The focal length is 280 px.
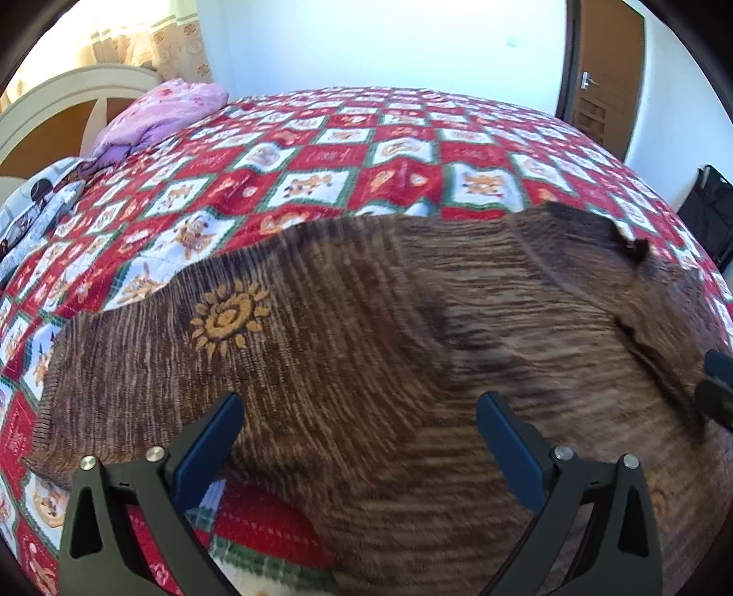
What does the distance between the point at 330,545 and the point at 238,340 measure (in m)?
0.11

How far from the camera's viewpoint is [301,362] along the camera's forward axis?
129 mm

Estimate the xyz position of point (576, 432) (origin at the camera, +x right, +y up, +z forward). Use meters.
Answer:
(0.099, -0.055, 0.090)

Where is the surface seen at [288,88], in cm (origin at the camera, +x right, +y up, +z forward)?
(-51.4, 164.8, 152.6)

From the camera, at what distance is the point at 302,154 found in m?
0.32

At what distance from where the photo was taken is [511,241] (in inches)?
6.65

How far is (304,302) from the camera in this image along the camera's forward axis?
0.15 m

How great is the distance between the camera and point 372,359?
0.12m

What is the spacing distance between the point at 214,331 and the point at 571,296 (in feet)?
0.71

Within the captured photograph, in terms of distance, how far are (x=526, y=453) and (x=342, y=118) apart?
574 millimetres

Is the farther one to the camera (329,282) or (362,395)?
(329,282)

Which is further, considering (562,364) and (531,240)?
(531,240)

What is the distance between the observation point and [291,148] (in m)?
0.34

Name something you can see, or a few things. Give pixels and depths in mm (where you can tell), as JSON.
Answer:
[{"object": "brown ribbed knit sweater", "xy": [366, 321], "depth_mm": 135}, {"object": "black bag", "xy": [708, 211]}, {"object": "printed pillow", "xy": [36, 211]}, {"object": "wooden door", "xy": [604, 78]}, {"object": "pink bundled blanket", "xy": [165, 115], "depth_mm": 608}, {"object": "red patchwork quilt", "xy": [366, 138], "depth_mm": 357}]

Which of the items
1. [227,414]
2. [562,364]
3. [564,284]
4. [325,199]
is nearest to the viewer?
[227,414]

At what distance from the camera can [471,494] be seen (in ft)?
0.27

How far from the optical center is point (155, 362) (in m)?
0.13

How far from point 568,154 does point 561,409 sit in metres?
0.59
